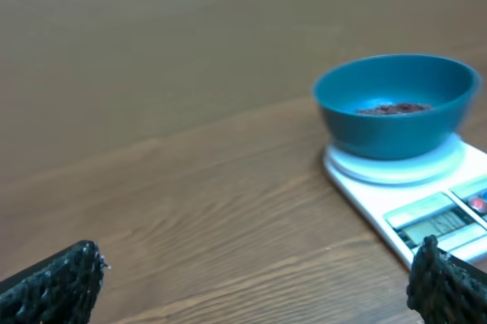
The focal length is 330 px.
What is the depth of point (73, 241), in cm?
39.1
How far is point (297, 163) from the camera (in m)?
0.443
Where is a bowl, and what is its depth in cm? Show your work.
Location: (396, 127)
Edges: (319, 107), (468, 107)
Size in pixels = 468 - 319 = 149 px
Actual size ≈ 13.7 cm
Distance from the camera = focal length * actual size / size in pixels = 330 * 13.7 / 149 = 30.3 cm
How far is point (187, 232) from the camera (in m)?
0.366
